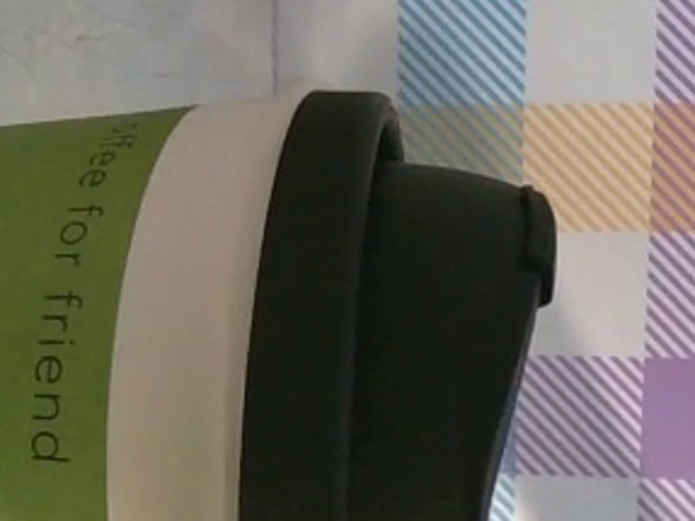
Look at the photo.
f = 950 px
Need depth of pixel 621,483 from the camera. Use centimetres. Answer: 67.2 cm
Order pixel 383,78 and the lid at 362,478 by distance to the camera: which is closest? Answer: the lid at 362,478
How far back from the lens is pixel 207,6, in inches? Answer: 18.3 in
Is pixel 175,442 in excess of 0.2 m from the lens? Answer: nope
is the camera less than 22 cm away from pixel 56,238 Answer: yep
